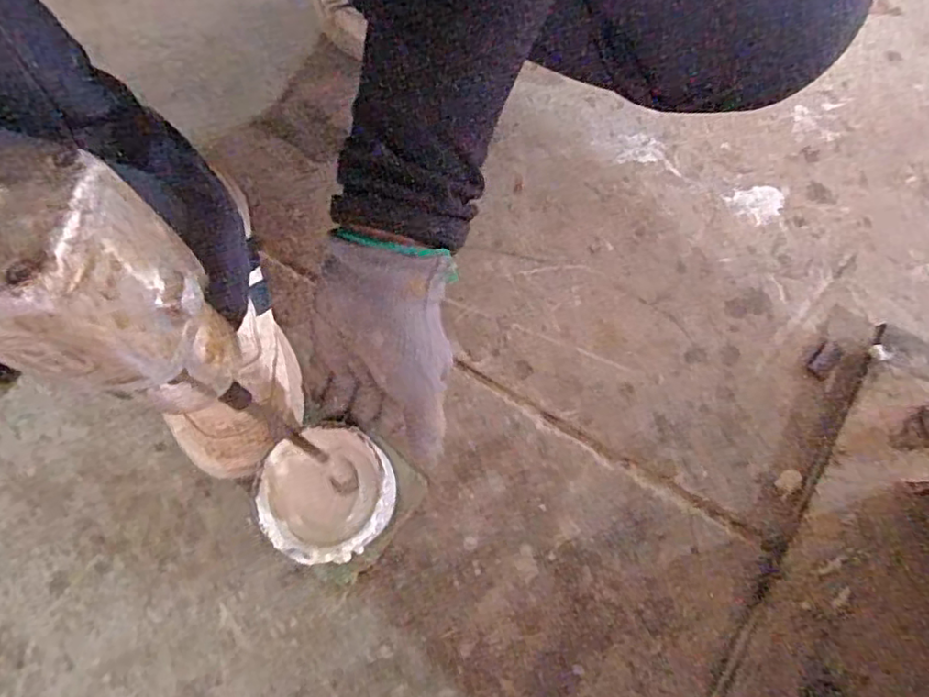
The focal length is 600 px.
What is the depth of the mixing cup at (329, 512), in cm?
39.1
